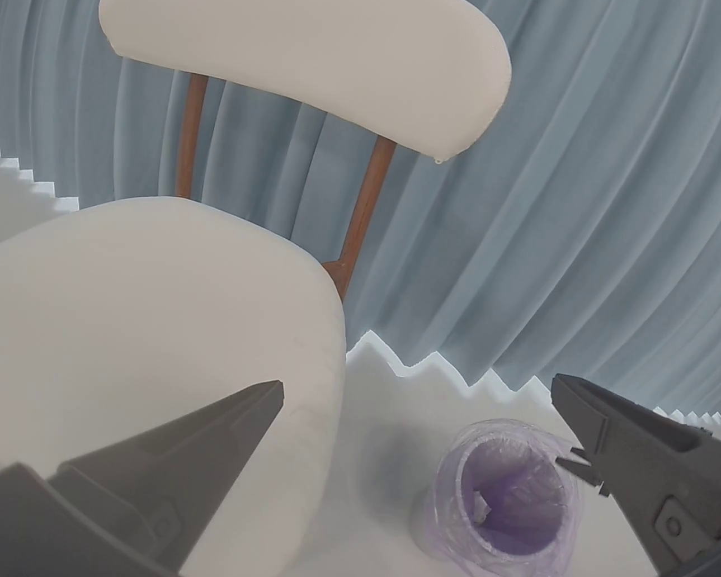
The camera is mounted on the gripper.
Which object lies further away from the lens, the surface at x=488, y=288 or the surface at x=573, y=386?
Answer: The surface at x=488, y=288.
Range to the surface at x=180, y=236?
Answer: About 326 millimetres.
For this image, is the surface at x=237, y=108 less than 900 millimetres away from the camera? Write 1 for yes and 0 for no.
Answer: 1
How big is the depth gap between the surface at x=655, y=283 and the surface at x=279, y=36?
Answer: About 304 millimetres.
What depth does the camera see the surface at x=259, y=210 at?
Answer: About 684 millimetres.
